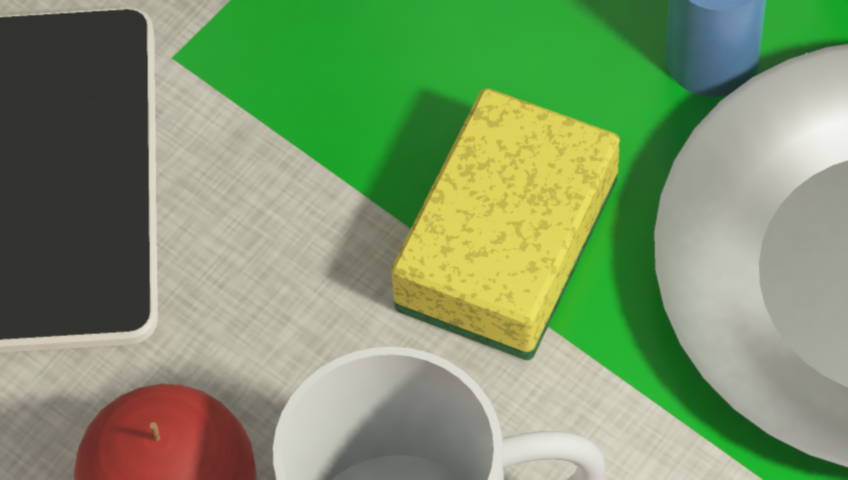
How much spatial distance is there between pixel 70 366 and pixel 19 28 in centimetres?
15.1

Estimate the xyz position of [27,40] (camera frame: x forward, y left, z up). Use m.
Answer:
(1.227, 0.159, 0.080)

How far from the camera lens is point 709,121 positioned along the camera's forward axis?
1.181m

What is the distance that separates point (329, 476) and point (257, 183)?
0.134m

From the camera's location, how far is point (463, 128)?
117.2cm

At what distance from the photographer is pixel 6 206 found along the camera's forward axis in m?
1.189

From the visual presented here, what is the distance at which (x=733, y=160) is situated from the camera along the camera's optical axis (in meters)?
1.181

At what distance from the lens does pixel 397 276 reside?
1143 millimetres

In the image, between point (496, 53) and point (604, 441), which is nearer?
point (604, 441)

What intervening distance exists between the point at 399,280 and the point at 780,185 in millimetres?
157

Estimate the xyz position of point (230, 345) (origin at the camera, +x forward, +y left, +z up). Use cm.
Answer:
(116.6, 7.4, -4.0)

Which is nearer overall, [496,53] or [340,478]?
[340,478]

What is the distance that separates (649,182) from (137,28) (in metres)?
0.215

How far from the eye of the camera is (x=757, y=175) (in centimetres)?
118.4

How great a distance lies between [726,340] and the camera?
1143 mm

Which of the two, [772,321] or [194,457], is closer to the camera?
[194,457]

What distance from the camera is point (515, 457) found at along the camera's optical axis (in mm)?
1058
